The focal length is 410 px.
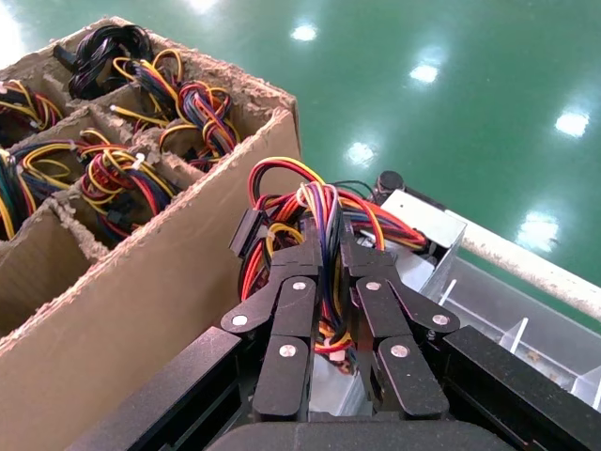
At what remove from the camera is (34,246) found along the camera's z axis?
12.37 inches

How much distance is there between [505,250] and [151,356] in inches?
12.84

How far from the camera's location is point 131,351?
303 mm

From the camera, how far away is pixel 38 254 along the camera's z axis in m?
0.32

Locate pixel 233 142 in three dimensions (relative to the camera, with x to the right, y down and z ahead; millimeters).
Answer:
(-59, -72, 358)

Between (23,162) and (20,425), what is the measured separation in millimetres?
203

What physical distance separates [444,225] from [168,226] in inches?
8.03

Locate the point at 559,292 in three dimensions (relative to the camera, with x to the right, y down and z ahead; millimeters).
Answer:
(231, 60, 363)

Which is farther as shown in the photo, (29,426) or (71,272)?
(71,272)

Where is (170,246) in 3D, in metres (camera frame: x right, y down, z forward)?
(-0.094, 0.015, 0.296)

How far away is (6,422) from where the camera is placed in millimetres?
243

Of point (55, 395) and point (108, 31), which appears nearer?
point (55, 395)

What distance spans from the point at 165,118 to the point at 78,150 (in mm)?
82

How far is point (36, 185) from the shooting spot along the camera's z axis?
319mm

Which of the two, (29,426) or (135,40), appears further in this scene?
(135,40)

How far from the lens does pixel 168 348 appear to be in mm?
334

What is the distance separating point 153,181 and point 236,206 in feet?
0.23

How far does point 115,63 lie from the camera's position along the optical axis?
0.40m

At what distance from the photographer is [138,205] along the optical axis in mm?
352

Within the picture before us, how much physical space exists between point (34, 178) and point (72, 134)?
0.08m

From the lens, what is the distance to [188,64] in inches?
16.14
